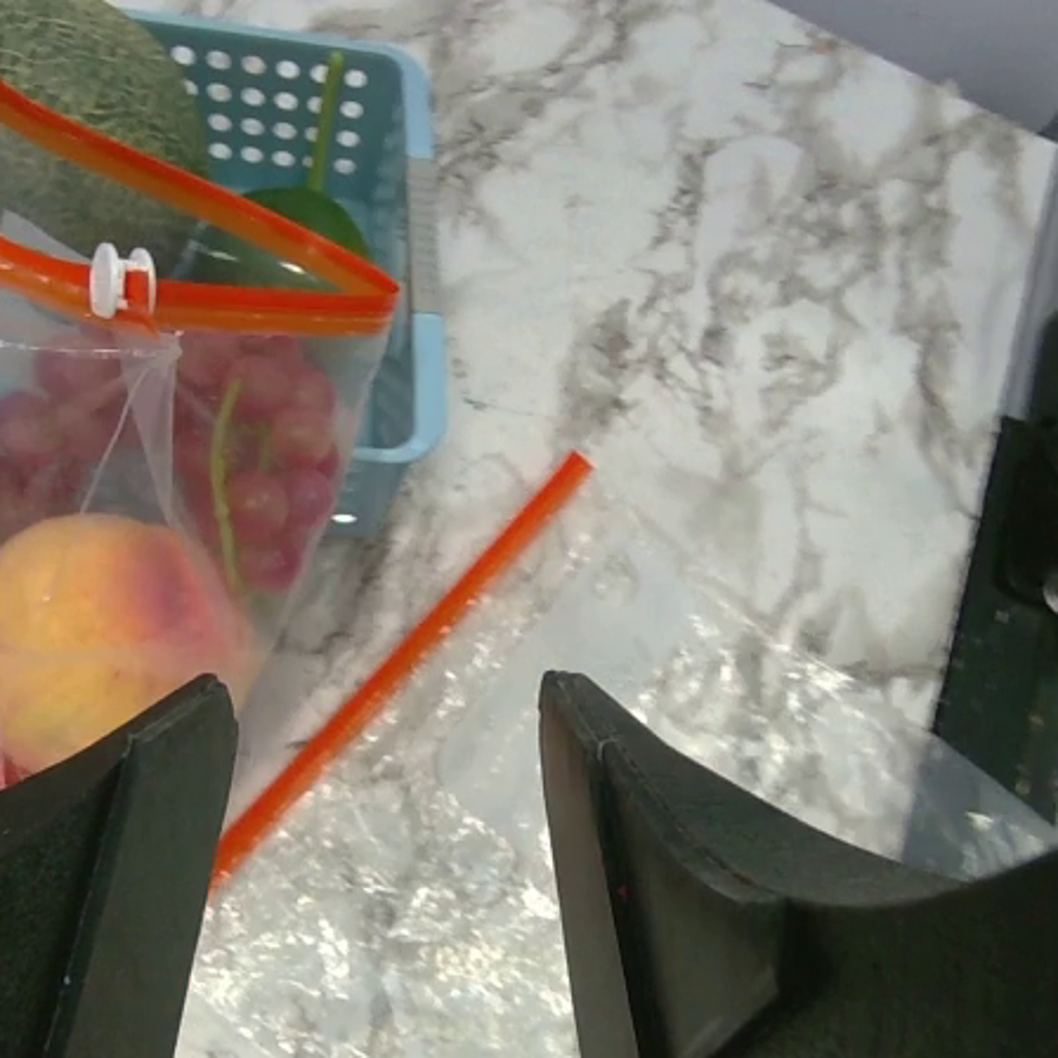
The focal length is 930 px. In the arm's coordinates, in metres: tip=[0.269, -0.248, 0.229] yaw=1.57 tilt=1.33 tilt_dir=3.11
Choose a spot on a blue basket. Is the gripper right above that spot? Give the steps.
Blue basket: pixel (256, 81)
Going straight down, the gripper lands at: (317, 884)
Offset right in the image ≈ -0.047 m
Offset up in the image ≈ 0.328 m
Image right, in the arm's axes = (cos(yaw), sin(yaw)) = (cos(1.57), sin(1.57)) = (0.001, 1.000)
Image up, in the arm's axes = (-sin(yaw), cos(yaw)) = (-1.000, 0.001)
Move = offset right * image right + offset up * image up = -0.047 * (0.001, 1.000) + 0.328 * (-1.000, 0.001) = (-0.328, -0.047) m
Goal = tip + move = (0.269, -0.248) + (-0.328, -0.047) = (-0.059, -0.295) m
Length of the move = sqrt((-0.328)^2 + (-0.047)^2) = 0.331 m
Lined up (within 0.02 m)? 0.331 >= 0.02, so no
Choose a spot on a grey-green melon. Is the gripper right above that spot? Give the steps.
Grey-green melon: pixel (76, 57)
Going straight down, the gripper lands at: (317, 884)
Offset right in the image ≈ -0.102 m
Offset up in the image ≈ 0.252 m
Image right, in the arm's axes = (cos(yaw), sin(yaw)) = (cos(1.57), sin(1.57)) = (0.001, 1.000)
Image up, in the arm's axes = (-sin(yaw), cos(yaw)) = (-1.000, 0.001)
Move = offset right * image right + offset up * image up = -0.102 * (0.001, 1.000) + 0.252 * (-1.000, 0.001) = (-0.252, -0.102) m
Goal = tip + move = (0.269, -0.248) + (-0.252, -0.102) = (0.017, -0.350) m
Length of the move = sqrt((-0.252)^2 + (-0.102)^2) = 0.272 m
Lined up (within 0.02 m)? 0.272 >= 0.02, so no
